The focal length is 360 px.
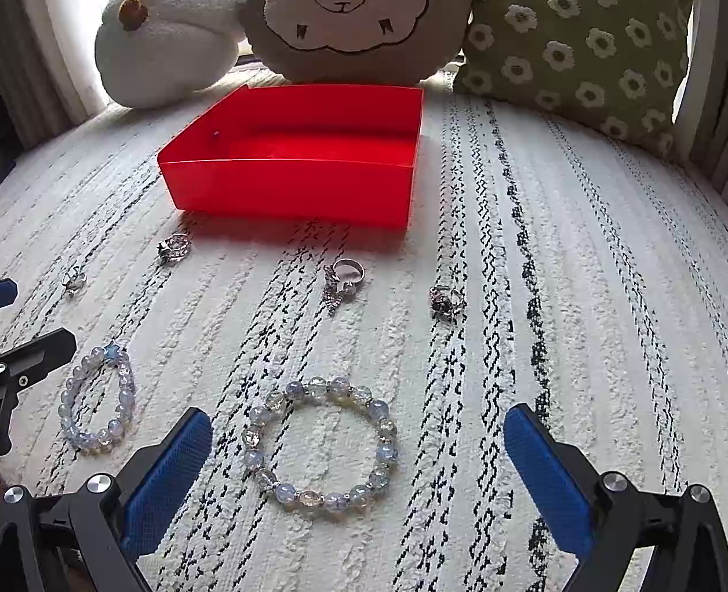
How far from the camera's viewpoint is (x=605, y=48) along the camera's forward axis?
31.9cm

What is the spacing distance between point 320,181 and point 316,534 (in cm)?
21.2

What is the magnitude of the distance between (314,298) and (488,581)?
185 millimetres

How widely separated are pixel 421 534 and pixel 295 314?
0.460 ft

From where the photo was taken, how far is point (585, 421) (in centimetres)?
16.0

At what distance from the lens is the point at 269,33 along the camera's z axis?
0.42 meters

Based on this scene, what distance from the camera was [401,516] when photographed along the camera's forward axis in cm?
13.7

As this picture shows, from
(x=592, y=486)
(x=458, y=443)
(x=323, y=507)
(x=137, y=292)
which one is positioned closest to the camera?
(x=592, y=486)

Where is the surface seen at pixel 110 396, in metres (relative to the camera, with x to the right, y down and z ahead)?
(-0.155, 0.061, 0.171)

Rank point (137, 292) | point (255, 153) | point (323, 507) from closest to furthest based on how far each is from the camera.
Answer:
1. point (323, 507)
2. point (137, 292)
3. point (255, 153)

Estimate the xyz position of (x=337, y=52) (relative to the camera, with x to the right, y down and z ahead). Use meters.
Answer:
(-0.035, -0.346, 0.421)

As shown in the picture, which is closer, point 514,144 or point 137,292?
point 137,292

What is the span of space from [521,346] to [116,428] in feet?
0.78

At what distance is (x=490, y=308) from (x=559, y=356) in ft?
0.17

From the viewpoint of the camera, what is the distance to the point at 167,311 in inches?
8.38

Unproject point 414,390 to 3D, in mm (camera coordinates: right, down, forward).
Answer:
(26, 49, 179)

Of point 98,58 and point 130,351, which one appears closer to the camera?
point 130,351

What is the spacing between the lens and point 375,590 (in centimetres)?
11.4

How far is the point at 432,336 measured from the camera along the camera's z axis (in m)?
0.20

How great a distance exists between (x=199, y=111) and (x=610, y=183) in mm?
579

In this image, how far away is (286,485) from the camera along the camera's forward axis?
143 mm

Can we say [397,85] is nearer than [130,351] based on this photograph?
No

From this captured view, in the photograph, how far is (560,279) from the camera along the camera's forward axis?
0.742ft
